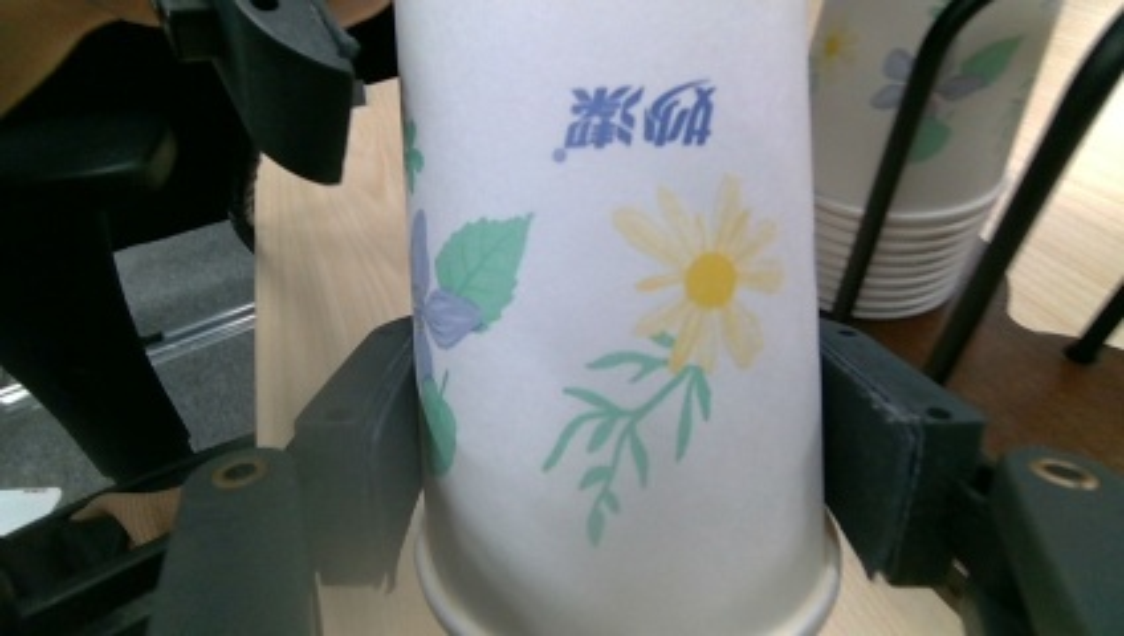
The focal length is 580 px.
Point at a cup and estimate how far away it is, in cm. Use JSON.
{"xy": [624, 306], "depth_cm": 5.4}
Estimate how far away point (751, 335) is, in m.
0.056
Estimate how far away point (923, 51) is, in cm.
12.9
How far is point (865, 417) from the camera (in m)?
0.065
